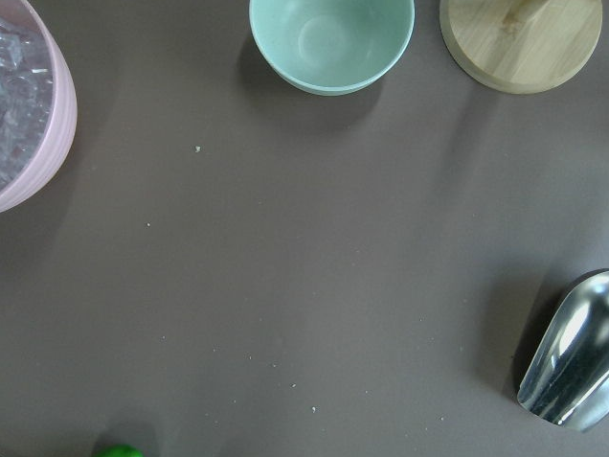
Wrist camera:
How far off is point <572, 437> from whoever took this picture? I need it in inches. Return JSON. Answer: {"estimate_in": 15.4}
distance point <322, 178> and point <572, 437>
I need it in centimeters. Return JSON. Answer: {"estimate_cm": 32.1}
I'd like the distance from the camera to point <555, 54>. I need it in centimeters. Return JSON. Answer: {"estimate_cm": 40.3}
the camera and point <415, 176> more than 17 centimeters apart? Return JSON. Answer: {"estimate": true}
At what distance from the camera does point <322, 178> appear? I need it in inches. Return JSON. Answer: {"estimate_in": 16.0}
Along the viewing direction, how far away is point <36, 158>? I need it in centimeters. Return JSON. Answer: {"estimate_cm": 31.5}
